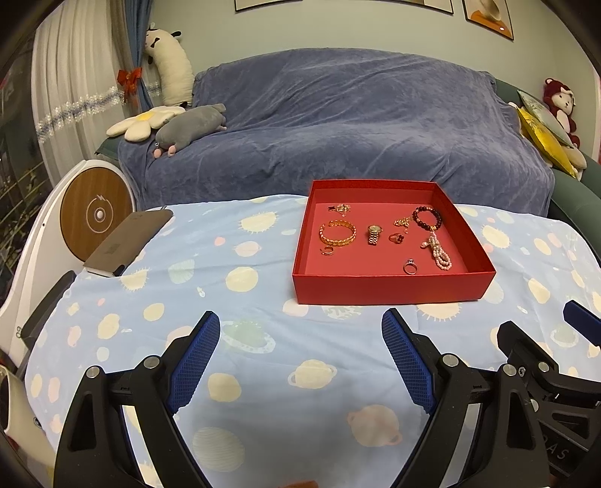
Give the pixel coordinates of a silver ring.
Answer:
(409,267)

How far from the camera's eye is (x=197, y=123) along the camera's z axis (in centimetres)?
98.2

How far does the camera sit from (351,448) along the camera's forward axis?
0.459 ft

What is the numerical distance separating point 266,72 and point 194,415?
5.179 ft

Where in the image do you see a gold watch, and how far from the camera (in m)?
(373,234), 0.333 m

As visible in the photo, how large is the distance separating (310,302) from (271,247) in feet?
0.41

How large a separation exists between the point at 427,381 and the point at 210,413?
199mm

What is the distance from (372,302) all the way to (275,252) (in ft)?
0.52

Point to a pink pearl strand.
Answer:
(439, 252)

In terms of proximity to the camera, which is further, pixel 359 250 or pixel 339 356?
pixel 359 250

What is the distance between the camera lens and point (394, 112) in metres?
0.95

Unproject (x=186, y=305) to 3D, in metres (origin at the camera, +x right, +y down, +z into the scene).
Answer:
(-0.152, 0.069, 0.274)

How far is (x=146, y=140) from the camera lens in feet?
3.01

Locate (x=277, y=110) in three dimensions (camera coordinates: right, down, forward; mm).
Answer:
(-132, -767, 1083)

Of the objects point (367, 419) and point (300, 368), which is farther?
point (300, 368)

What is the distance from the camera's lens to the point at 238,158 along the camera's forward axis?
2.786ft

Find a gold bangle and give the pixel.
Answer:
[337, 233]

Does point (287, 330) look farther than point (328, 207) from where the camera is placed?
No

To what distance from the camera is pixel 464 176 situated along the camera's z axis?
710 mm

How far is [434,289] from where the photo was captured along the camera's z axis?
8.87 inches

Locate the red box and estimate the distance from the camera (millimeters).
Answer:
(390, 287), 230 millimeters

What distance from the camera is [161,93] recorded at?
126.7 cm

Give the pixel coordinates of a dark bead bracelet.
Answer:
(426, 218)
